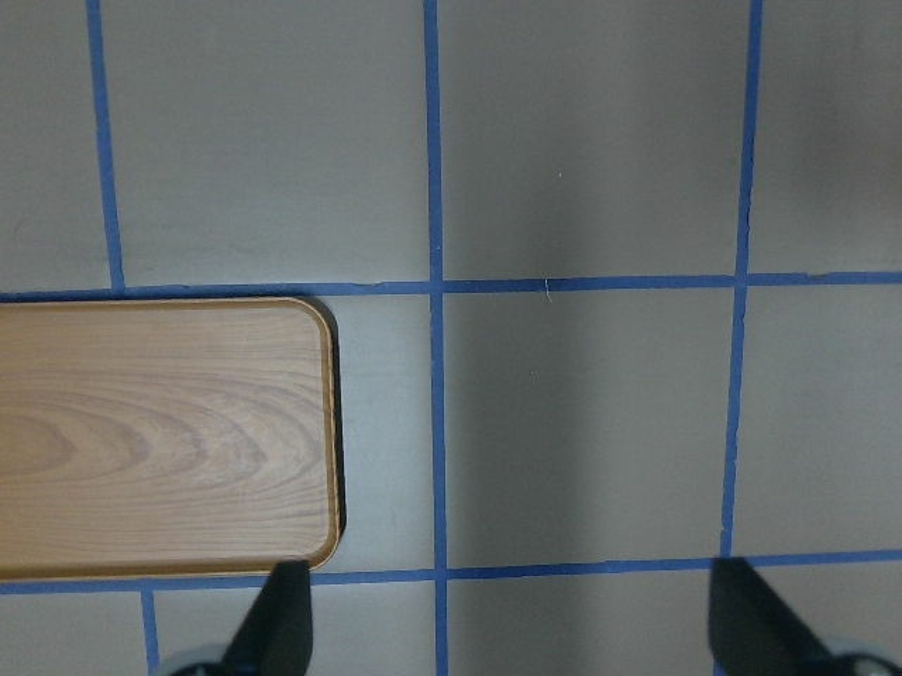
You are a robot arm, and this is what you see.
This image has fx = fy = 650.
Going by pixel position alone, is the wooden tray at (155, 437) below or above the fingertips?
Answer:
above
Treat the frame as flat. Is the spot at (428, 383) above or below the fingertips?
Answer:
above
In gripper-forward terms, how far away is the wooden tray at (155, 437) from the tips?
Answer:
about 35.2 centimeters
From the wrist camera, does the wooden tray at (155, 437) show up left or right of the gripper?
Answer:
left
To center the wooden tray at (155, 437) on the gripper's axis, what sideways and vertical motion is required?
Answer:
left: 25.0 centimeters, down: 5.7 centimeters
